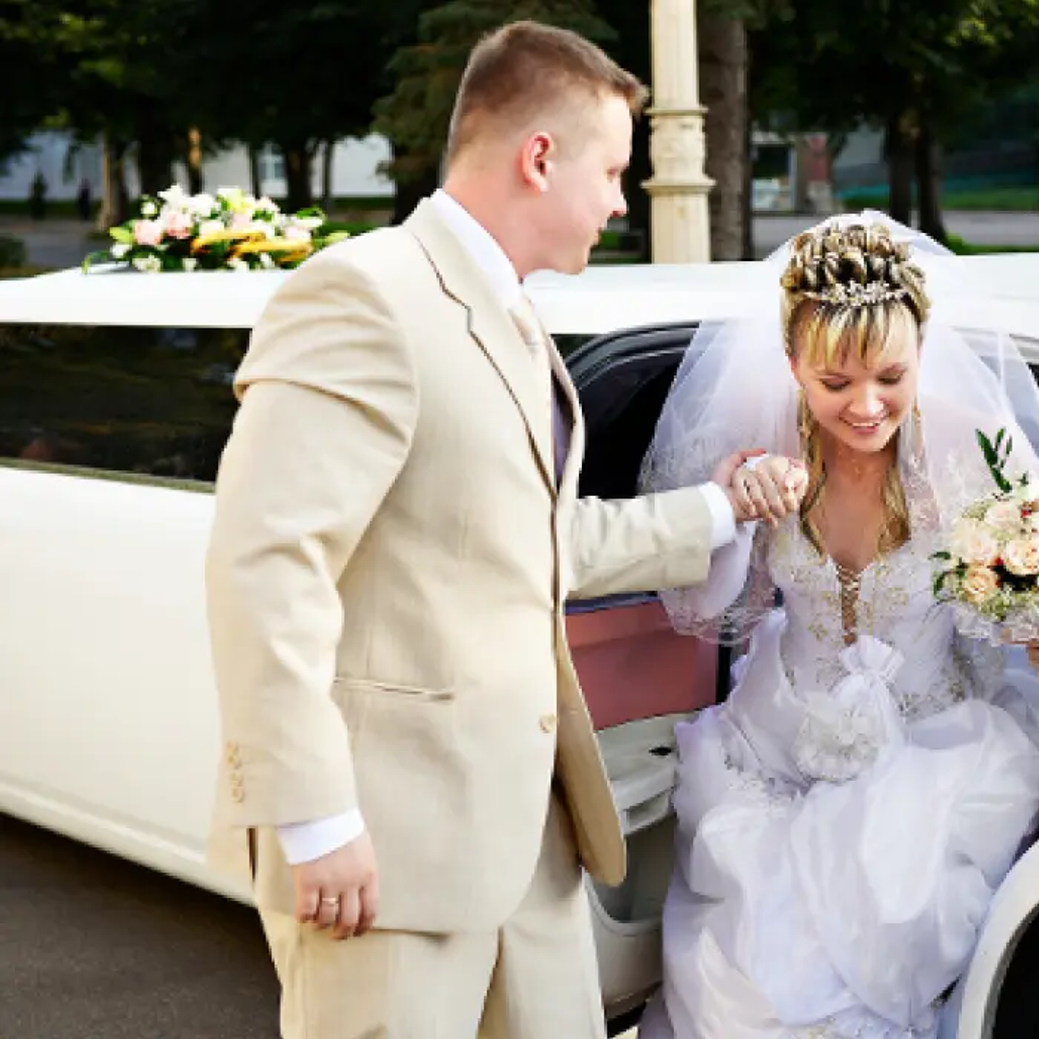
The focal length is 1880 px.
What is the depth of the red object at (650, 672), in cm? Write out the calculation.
Edges: (578, 674), (715, 647)
Physical span ≈ 25.6 cm
Apparent span = √((715 − 578)² + (674 − 647)²) = 140 px
Distance = focal length × physical span ÷ apparent span = 1880 × 25.6 ÷ 140 = 343.8 cm
